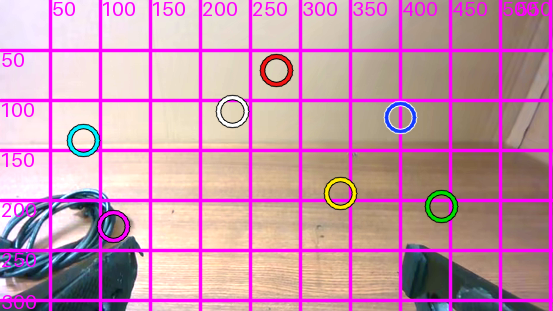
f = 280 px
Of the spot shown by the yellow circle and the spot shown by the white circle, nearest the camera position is the spot shown by the yellow circle.
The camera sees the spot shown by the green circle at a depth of 42.3cm.
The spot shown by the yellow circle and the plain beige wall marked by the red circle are 28.0cm apart.
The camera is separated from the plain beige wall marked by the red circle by 56.9cm.
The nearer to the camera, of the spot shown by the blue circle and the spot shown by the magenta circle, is the spot shown by the magenta circle.
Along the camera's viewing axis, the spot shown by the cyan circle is 63.3cm out.
